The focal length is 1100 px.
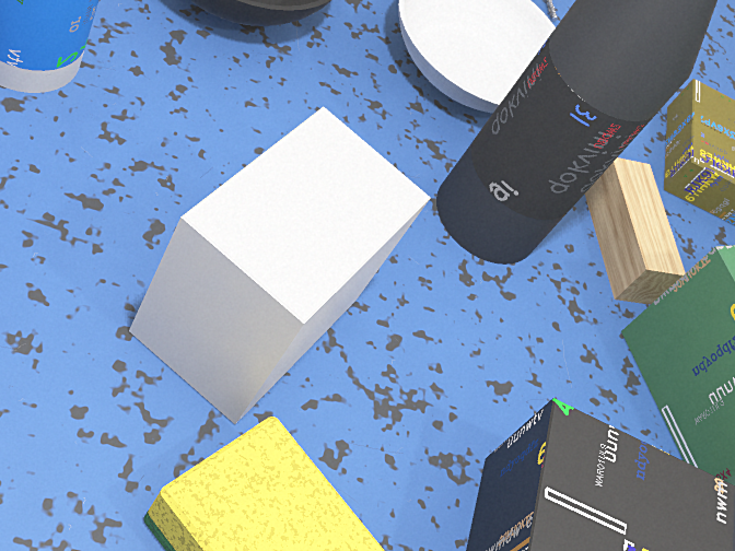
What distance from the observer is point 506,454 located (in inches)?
18.40

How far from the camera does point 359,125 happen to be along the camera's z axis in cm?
57.9

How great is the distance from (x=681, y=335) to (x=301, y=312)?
0.229m

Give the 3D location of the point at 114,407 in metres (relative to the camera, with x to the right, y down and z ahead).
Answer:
(-0.100, 0.052, 0.434)

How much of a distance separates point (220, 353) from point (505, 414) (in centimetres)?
15.1

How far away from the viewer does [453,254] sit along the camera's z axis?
0.554 metres

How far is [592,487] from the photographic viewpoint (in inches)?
16.85

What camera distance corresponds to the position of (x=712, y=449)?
521 mm

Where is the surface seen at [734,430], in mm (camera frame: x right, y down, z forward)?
(172, 72, 509)

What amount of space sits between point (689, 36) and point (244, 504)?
0.853ft

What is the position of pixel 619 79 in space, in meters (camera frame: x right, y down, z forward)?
(0.106, -0.083, 0.460)

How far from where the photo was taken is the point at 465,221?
1.803ft

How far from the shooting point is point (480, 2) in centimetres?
65.6

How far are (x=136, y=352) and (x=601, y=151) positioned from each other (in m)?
0.223

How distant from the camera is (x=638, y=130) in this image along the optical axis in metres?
0.492

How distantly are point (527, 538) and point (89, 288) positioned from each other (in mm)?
205

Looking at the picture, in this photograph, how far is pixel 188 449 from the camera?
0.436 metres
